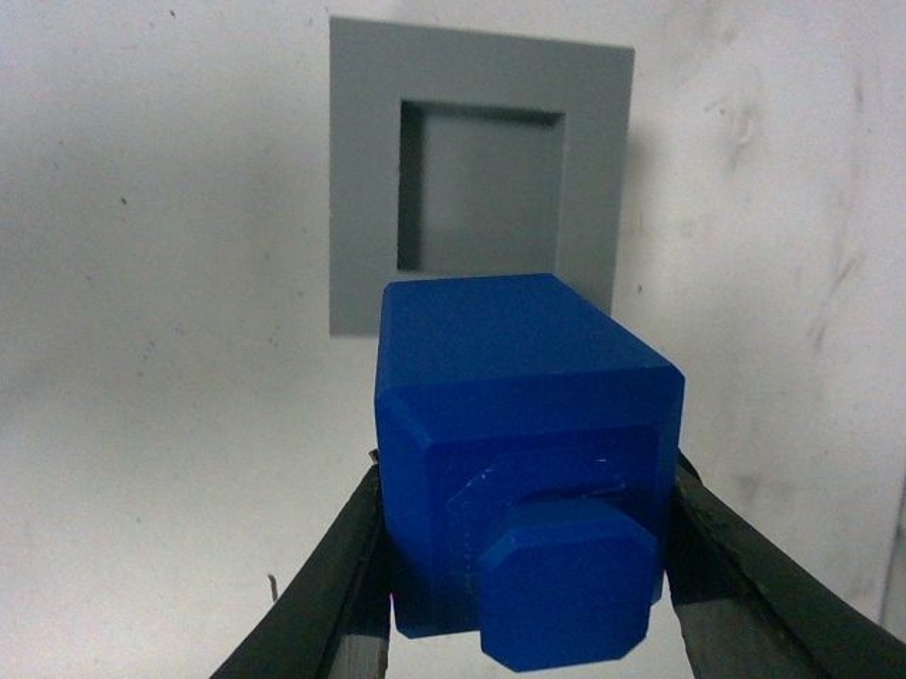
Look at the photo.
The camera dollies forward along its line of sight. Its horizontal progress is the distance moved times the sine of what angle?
14 deg
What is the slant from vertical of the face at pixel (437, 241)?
75 deg
